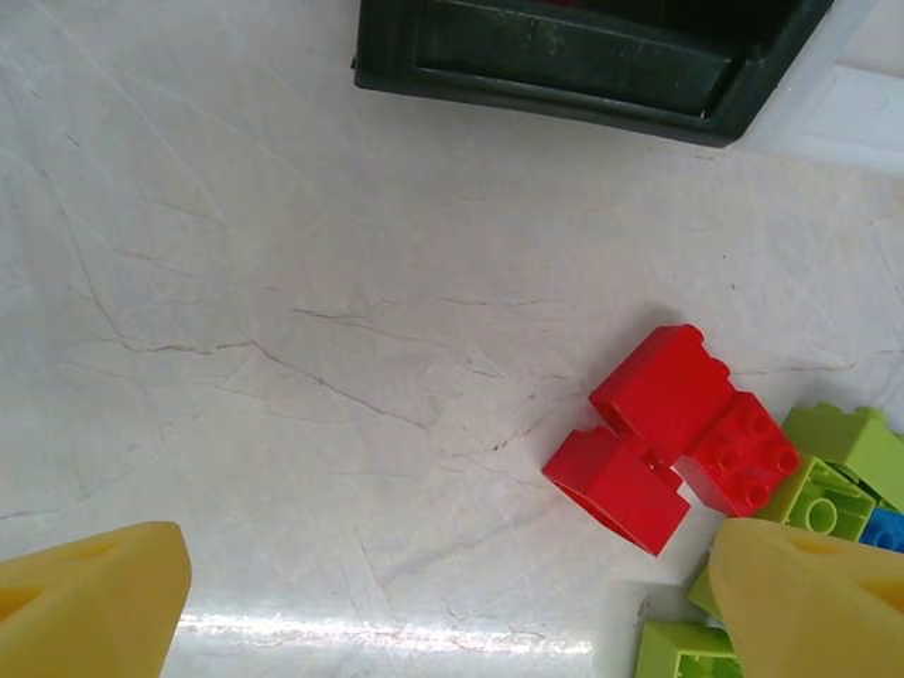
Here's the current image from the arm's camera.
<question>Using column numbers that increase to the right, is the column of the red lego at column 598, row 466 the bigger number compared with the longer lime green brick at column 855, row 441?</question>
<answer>no</answer>
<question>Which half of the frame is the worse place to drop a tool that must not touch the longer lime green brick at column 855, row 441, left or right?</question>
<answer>right</answer>
